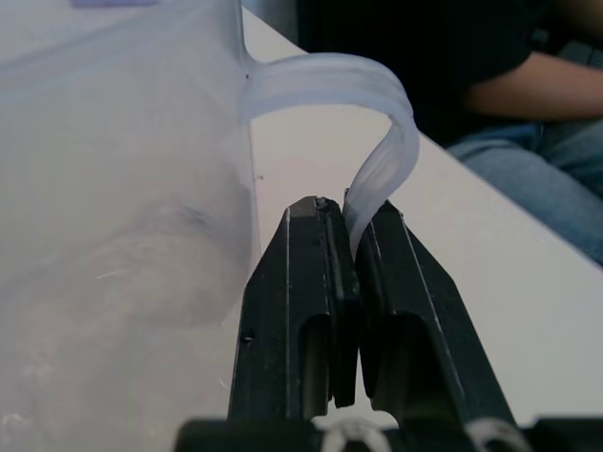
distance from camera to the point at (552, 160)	51.4 centimetres
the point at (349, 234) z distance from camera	6.8 centimetres
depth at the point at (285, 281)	6.0 centimetres
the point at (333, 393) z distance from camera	6.3 centimetres
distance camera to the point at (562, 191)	45.4 centimetres
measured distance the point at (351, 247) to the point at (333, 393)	2.5 centimetres
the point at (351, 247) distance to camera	6.8 centimetres
